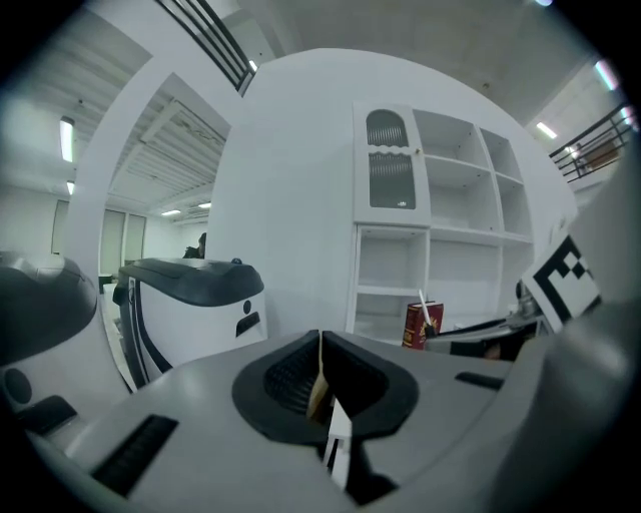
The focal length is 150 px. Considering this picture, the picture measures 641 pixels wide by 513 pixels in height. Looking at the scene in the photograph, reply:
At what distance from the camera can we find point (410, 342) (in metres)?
0.435

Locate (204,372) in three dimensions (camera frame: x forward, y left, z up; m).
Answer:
(0.047, 0.050, -0.051)

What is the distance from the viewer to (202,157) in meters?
1.818

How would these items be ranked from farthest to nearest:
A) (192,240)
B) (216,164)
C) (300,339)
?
(192,240), (216,164), (300,339)

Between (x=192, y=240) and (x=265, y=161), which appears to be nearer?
(x=265, y=161)

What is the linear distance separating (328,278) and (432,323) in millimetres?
547

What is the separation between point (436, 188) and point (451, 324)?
0.793 m

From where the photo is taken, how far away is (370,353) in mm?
71

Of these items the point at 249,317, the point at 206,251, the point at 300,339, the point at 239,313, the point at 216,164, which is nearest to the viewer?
the point at 300,339

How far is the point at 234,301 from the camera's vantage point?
18.99 inches

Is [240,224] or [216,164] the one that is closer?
[240,224]

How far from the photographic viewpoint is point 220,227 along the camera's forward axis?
1.059m

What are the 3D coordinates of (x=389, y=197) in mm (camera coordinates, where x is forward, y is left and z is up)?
(533, -270, 226)

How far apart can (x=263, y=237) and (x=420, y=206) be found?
0.877 m

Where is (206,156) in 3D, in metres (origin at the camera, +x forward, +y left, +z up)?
(1.813, 1.779, 1.583)

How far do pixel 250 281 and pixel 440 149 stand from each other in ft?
4.341

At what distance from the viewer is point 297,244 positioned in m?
0.894

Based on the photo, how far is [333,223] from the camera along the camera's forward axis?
2.775 feet

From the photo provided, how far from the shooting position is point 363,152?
558mm

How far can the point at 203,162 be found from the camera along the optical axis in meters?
1.954

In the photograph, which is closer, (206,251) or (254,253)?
(254,253)

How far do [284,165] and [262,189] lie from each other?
8.89 inches

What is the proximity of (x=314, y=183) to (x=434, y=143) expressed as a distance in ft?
2.727
